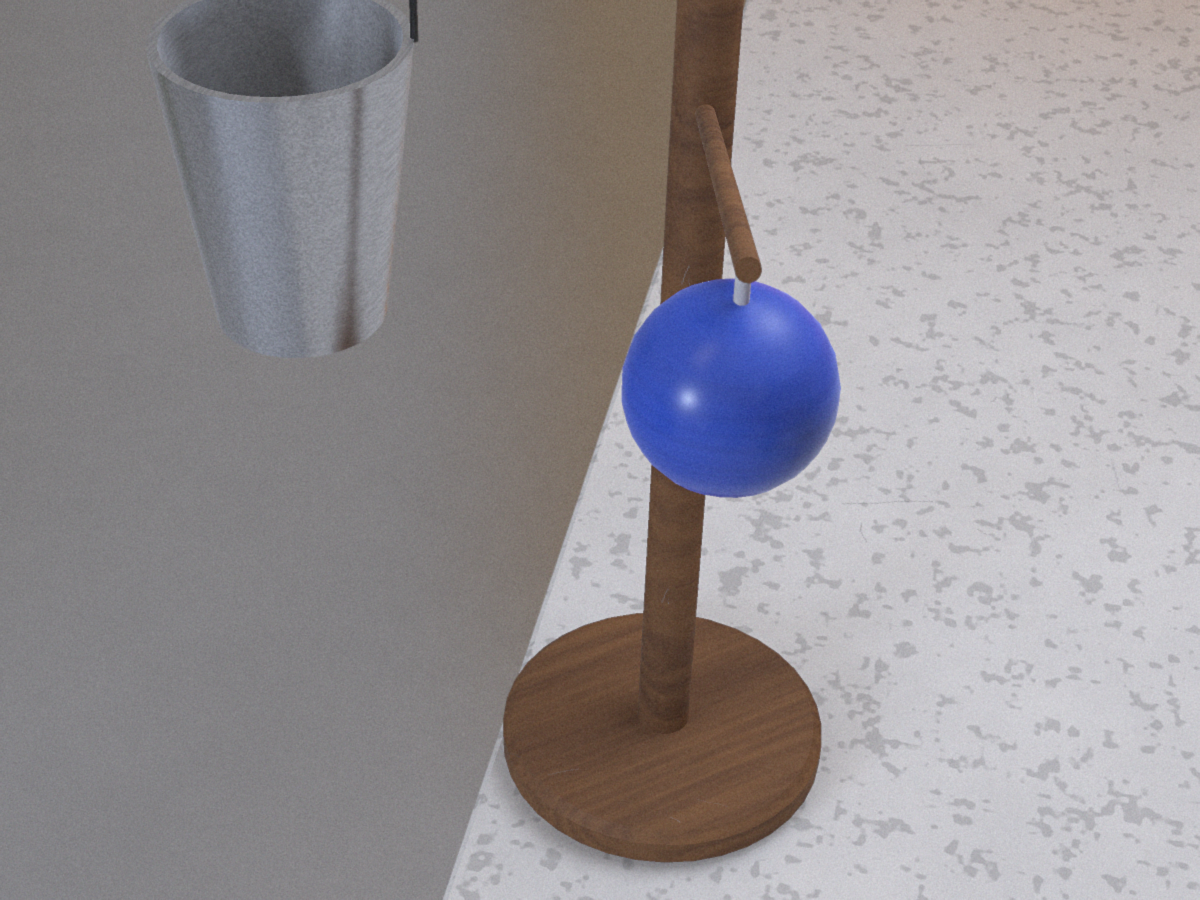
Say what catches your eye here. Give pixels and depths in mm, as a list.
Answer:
- ball (730,389): 373 mm

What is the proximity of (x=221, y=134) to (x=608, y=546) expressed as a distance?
0.26 m

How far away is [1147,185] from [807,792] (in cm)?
43.2

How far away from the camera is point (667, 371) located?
378 millimetres

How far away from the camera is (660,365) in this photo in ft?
1.24

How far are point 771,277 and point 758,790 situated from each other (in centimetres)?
31.1

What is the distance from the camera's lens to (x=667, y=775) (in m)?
0.63

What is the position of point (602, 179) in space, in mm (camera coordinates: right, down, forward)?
(3, -292, 2173)

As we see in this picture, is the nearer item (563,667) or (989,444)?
(563,667)

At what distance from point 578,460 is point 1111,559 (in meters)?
1.08

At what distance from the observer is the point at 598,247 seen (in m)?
2.07

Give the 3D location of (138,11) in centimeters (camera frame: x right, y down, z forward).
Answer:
(-56.2, -53.4, 245.5)

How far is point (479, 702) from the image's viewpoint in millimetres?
1555

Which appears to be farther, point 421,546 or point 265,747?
point 421,546

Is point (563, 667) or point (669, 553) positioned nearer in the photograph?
point (669, 553)

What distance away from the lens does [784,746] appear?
64.0cm

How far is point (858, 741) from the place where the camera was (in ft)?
2.17

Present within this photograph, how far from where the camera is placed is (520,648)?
1603mm
